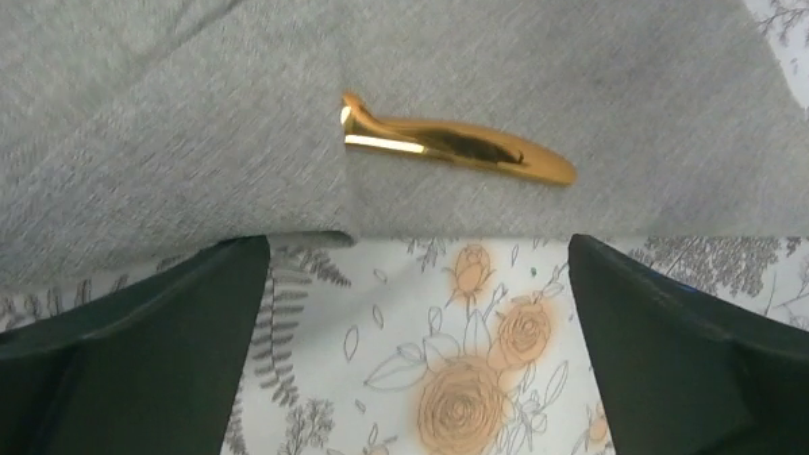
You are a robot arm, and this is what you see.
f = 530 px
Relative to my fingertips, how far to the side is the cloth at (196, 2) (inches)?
2.7 in to the left
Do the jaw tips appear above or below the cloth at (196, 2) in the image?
Below
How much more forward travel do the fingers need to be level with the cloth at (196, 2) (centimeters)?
Approximately 6.6 cm
